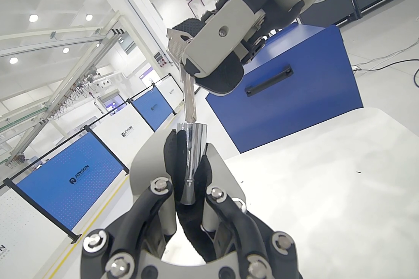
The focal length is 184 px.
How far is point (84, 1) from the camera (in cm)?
456.8
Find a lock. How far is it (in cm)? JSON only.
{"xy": [192, 155], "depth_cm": 11.7}
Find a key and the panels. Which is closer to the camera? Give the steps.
Key: at (190, 95), depth ~ 12.1 cm
Panels: at (50, 179), depth ~ 256.9 cm
Depths: 12.1 < 256.9
Answer: key
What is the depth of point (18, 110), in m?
5.239
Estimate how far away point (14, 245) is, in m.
2.132
